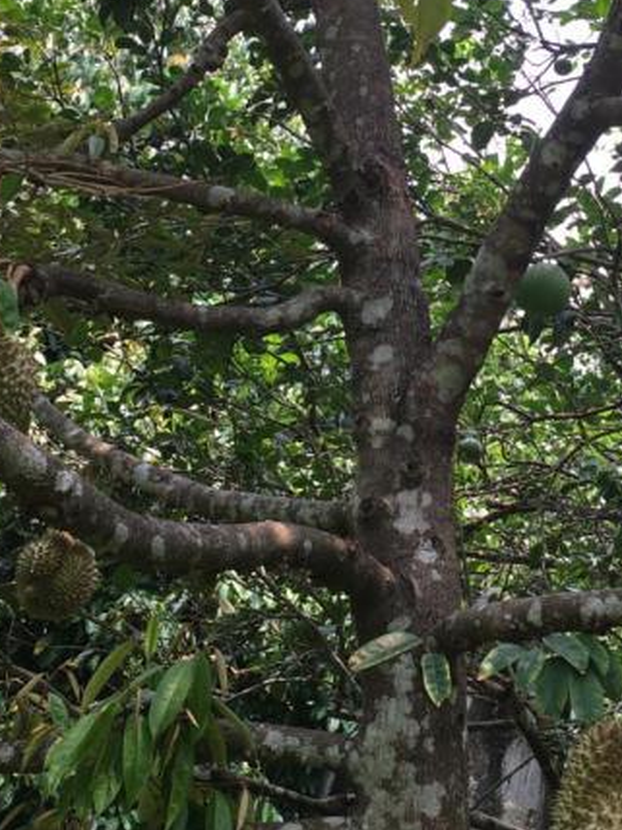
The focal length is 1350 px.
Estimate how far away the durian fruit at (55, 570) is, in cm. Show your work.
Opposite edges: (55, 529), (55, 622)
True span ≈ 17.5 cm
Span in the image = 622 − 529 = 93 px
Depth = focal length × true span ÷ span in the image = 1350 × 17.5 ÷ 93 = 254.0 cm
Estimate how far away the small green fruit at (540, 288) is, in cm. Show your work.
Opposite edges: (543, 261), (543, 321)
True span ≈ 11.3 cm
Span in the image = 321 − 261 = 60 px
Depth = focal length × true span ÷ span in the image = 1350 × 11.3 ÷ 60 = 254.3 cm
